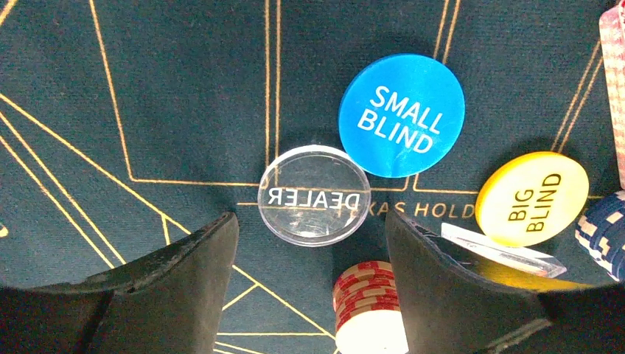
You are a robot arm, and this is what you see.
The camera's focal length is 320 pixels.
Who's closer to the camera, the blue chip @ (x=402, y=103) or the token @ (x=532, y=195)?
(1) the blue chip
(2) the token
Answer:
(1)
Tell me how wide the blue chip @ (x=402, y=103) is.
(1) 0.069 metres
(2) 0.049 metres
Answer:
(2)
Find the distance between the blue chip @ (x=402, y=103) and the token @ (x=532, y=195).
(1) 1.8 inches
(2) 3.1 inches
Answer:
(2)
